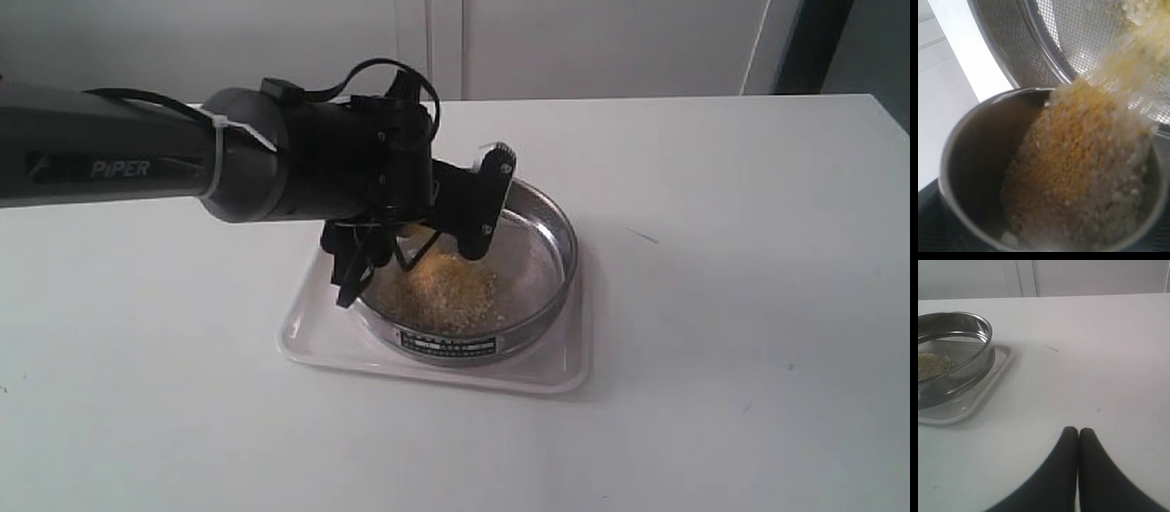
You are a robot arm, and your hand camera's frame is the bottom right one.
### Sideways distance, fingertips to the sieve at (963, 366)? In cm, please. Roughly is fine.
left by 15

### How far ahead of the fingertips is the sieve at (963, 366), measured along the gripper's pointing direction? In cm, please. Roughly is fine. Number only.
24

